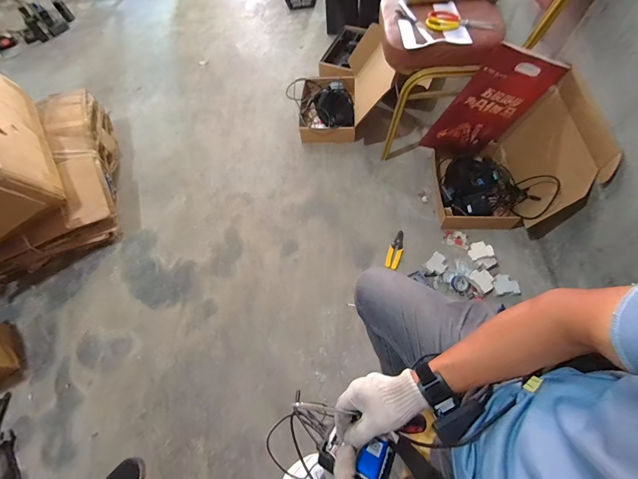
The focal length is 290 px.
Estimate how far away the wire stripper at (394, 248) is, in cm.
110.6
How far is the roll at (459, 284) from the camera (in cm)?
101.0
